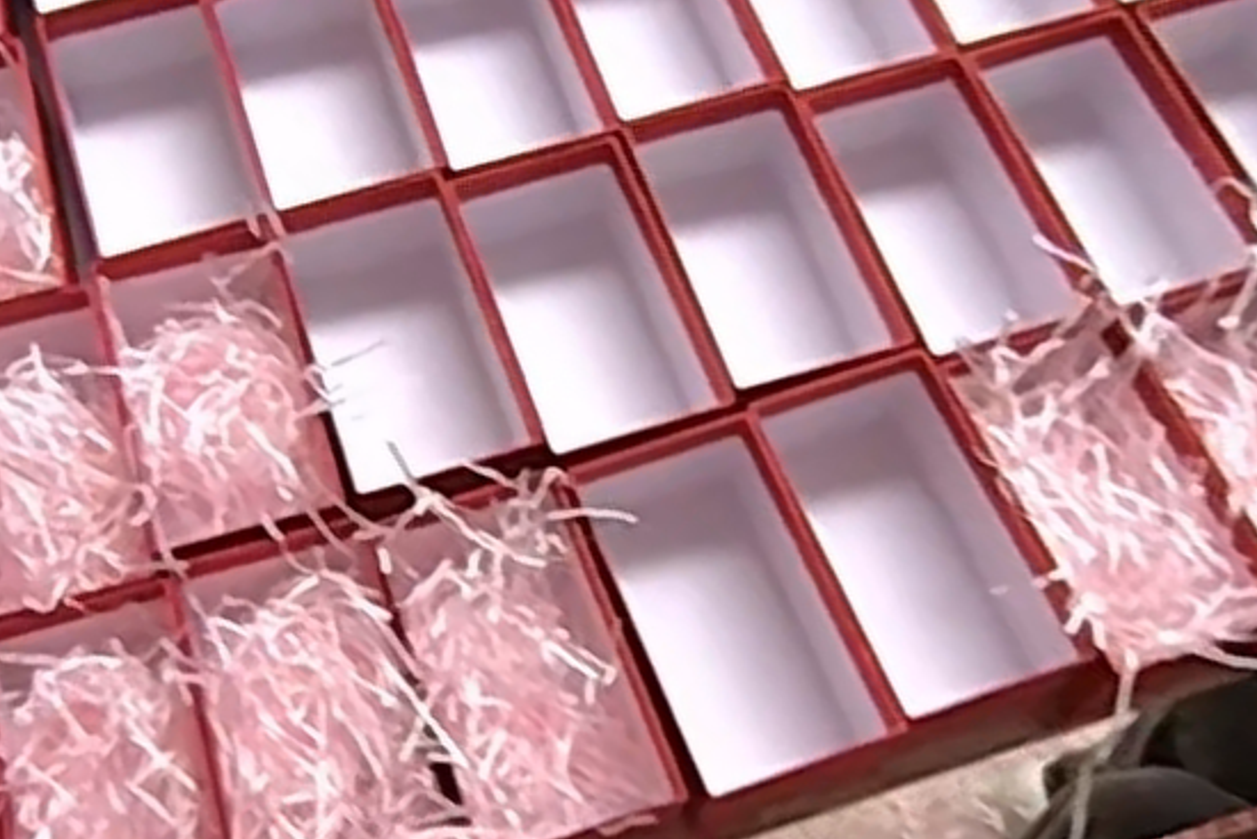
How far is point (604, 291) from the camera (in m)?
0.704
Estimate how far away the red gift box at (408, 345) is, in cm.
74.5
